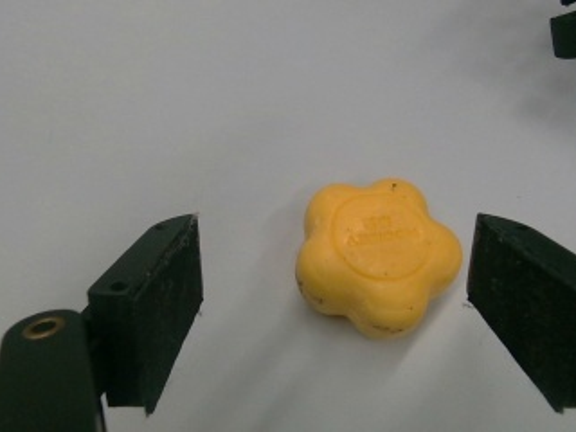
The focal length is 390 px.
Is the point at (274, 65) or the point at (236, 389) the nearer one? point at (236, 389)
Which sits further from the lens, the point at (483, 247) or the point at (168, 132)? point at (168, 132)
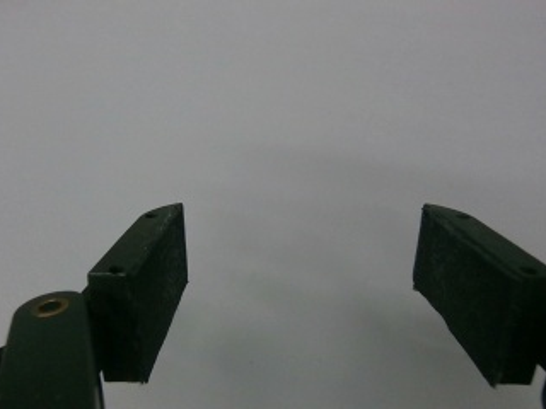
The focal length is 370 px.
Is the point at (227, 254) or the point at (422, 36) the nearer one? point at (227, 254)
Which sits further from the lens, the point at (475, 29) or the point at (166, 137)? point at (475, 29)
